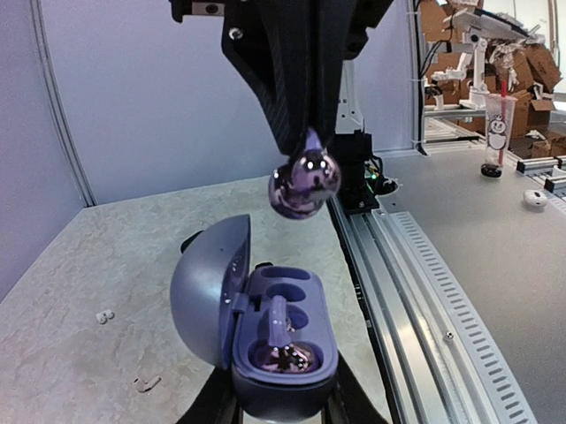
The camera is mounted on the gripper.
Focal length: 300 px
Is the spot at pixel (323, 261) nearer than 30 cm to the camera or not? (yes/no)
No

Is the spot at pixel (282, 112) nearer than 19 cm to the camera or not? (yes/no)
Yes

Is the spot at pixel (114, 380) nearer than 60 cm to the camera or not? (yes/no)
Yes

Is the spot at pixel (159, 109) nearer than 100 cm to the camera or not? (yes/no)
Yes

Is the spot at pixel (416, 193) nearer than 40 cm to the camera or not? (yes/no)
No

